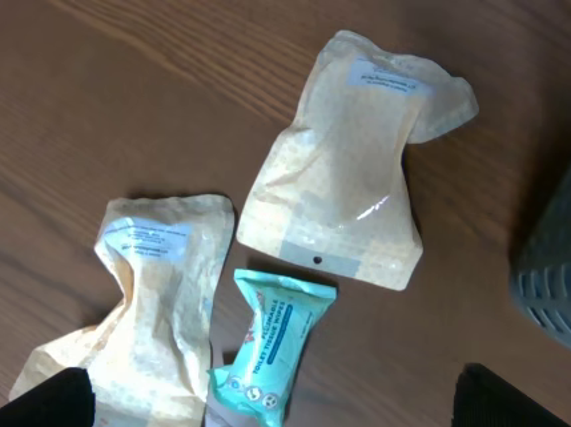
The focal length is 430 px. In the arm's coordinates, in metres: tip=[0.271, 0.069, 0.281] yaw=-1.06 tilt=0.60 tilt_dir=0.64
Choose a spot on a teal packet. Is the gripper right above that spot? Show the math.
Teal packet: pixel (290, 301)
Where the gripper would land: (274, 327)
Error right in the picture ≈ 0.013 m
Error up in the picture ≈ 0.021 m
Picture right, in the arm's axes = (cos(yaw), sin(yaw)) = (cos(-1.06), sin(-1.06)) = (0.489, -0.872)
Picture up, in the arm's axes = (-sin(yaw), cos(yaw)) = (0.872, 0.489)
Move = error right × picture right + error up × picture up = 0.013 × (0.489, -0.872) + 0.021 × (0.872, 0.489) = (0.025, -0.001) m
New position = tip + move = (0.271, 0.069) + (0.025, -0.001) = (0.296, 0.068) m
Distance to move = √(0.025² + (-0.001)²) = 0.025 m
Lined up (within 0.02 m)? 0.025 ≥ 0.02, so no
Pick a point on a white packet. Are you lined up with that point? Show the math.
White packet: pixel (326, 220)
Where the gripper would land: (274, 327)
Error right in the picture ≈ 0.043 m
Error up in the picture ≈ 0.088 m
Picture right, in the arm's axes = (cos(yaw), sin(yaw)) = (cos(-1.06), sin(-1.06)) = (0.489, -0.872)
Picture up, in the arm's axes = (-sin(yaw), cos(yaw)) = (0.872, 0.489)
Move = error right × picture right + error up × picture up = 0.043 × (0.489, -0.872) + 0.088 × (0.872, 0.489) = (0.098, 0.006) m
New position = tip + move = (0.271, 0.069) + (0.098, 0.006) = (0.369, 0.075) m
Distance to move = √(0.098² + 0.006²) = 0.098 m
Lined up (within 0.02 m)? 0.098 ≥ 0.02, so no
